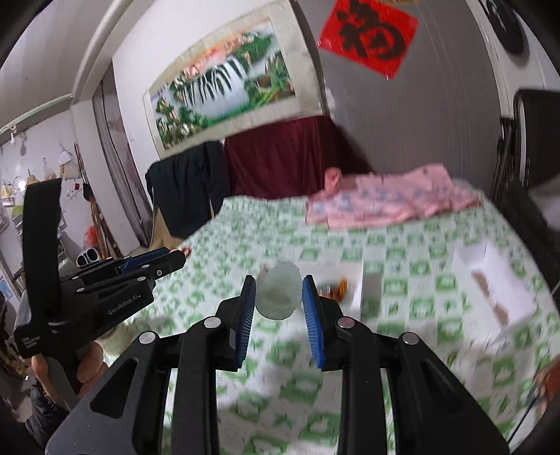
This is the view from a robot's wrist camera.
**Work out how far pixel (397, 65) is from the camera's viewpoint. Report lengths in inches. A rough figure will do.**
21 inches

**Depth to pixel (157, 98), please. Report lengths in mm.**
1055 millimeters

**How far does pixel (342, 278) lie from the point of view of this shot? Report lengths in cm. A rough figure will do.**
35 centimeters

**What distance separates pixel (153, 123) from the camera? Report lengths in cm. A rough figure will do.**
119 centimeters

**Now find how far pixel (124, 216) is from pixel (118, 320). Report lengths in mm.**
2898 millimeters

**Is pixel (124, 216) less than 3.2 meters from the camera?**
Yes

